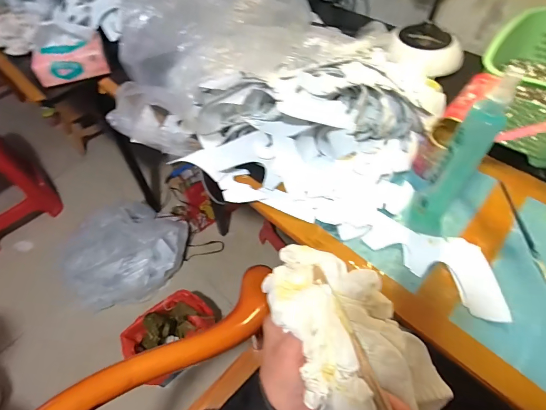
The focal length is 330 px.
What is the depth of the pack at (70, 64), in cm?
66.1
